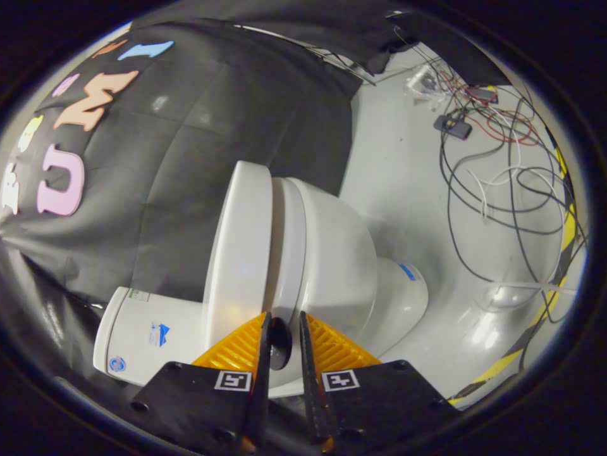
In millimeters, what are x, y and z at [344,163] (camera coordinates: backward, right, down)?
(-784, 168, -295)

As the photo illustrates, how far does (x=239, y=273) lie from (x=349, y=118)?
93.2 cm

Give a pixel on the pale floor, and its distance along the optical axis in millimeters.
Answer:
[406,189], 509 millimeters

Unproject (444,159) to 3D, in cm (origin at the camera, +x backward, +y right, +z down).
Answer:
(-40.4, 35.6, -20.0)

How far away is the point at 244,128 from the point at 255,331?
0.68m

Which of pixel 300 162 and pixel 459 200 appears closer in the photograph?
pixel 459 200

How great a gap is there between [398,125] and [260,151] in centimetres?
48.4

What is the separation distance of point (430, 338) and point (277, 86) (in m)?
0.97

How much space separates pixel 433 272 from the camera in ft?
1.23

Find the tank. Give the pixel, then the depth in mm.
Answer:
[147,332], 307 mm

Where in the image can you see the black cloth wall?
(184, 158)

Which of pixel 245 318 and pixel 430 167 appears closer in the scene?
pixel 245 318

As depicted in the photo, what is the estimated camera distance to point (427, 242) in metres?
0.41

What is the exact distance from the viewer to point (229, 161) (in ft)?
1.99

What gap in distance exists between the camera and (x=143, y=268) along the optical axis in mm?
579

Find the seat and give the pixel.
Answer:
(282, 240)

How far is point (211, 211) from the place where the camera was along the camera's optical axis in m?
0.63

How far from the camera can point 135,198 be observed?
0.51 meters

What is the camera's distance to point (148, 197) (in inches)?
20.90

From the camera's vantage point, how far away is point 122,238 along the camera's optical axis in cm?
52.1

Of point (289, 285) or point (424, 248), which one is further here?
point (424, 248)
